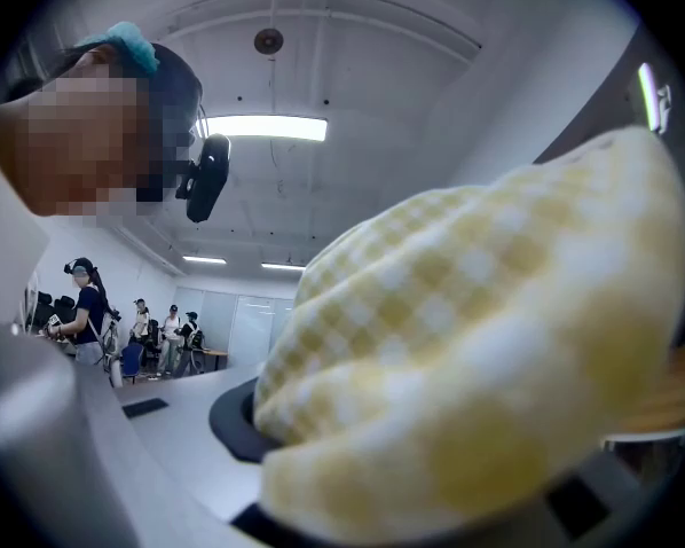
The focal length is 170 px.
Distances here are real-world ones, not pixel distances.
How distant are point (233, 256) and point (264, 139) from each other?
3555 millimetres

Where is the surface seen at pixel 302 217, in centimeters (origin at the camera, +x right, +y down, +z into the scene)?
(-81.0, -116.2, 339.8)

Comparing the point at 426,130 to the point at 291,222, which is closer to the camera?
the point at 426,130

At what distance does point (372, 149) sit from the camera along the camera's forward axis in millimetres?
2070

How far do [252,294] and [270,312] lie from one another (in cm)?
71.4

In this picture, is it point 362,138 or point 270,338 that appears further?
point 270,338

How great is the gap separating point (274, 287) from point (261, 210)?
215.8 cm

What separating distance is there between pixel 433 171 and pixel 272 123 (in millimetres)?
1645

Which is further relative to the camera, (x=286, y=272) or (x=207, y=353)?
(x=286, y=272)

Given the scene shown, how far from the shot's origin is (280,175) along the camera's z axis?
251.2 cm

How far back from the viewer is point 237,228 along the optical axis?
365.3cm

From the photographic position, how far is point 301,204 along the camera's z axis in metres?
3.095

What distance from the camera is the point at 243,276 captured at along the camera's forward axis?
4.443 meters

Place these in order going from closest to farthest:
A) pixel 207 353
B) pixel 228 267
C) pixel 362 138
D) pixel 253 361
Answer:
pixel 362 138 < pixel 207 353 < pixel 253 361 < pixel 228 267

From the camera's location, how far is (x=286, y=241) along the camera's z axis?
4025mm

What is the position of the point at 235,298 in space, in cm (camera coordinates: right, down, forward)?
(-289.5, 67.2, 423.5)

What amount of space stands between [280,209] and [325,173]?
4.068 feet

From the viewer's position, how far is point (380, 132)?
181.4 cm

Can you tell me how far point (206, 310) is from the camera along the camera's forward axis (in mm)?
3921

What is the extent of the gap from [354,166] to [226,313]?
14.909 feet

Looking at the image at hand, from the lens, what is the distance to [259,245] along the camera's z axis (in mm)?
4087

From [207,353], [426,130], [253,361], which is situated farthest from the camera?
[253,361]

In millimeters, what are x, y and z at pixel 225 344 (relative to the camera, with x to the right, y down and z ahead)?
(-2999, 1812, 3765)
